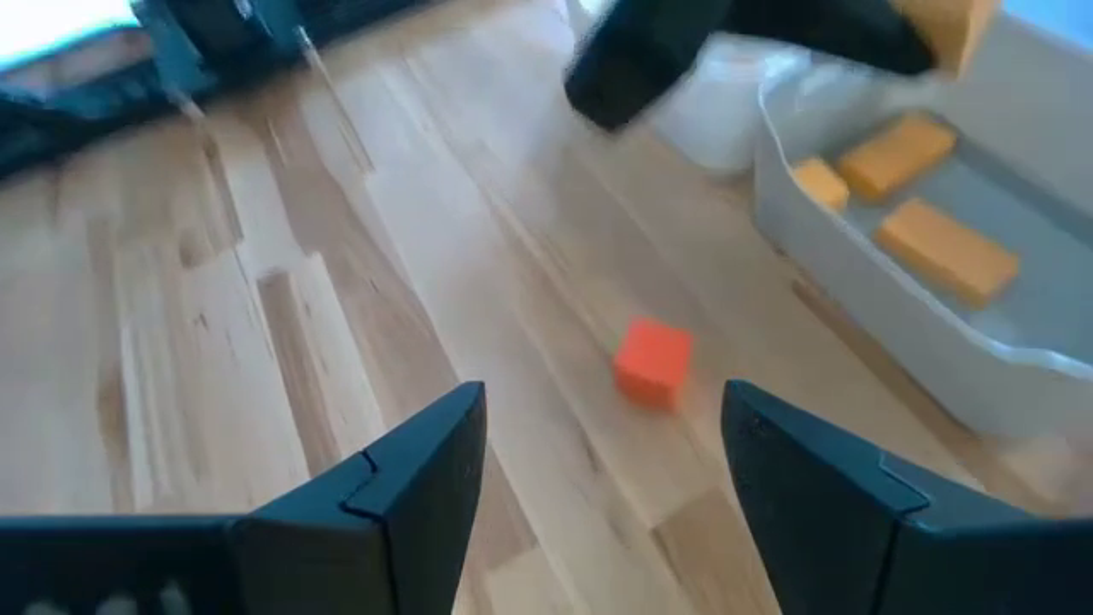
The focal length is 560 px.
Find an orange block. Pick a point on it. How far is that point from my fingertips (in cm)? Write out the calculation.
Where the fingertips would meet: at (611, 403), depth ≈ 10.9 cm
Orange block: at (654, 352), depth ≈ 25.8 cm
Ahead = object depth − fingertip depth = 25.8 − 10.9 = 14.9 cm
Right of the fingertips ≈ 3.5 cm
Down from the fingertips ≈ 0.2 cm
Distance = √(ahead² + right² + down²) = √(14.9² + 3.5² + 0.2²) = 15.3 cm
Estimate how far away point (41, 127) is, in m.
0.423
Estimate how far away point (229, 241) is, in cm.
37.5
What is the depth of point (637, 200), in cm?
34.6
